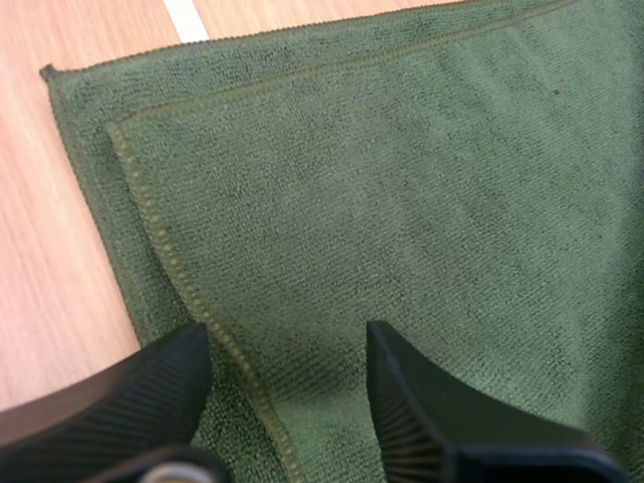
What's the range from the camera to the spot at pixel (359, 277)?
Approximately 0.161 meters
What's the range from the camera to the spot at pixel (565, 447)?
Approximately 0.051 meters
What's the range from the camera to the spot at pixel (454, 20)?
Approximately 0.214 meters
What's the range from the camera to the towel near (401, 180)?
Approximately 0.178 meters
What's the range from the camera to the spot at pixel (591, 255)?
Approximately 0.202 meters
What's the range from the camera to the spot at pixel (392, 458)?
Approximately 0.084 meters
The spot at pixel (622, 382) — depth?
Approximately 0.186 meters
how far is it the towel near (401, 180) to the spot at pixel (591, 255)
Approximately 0.112 meters
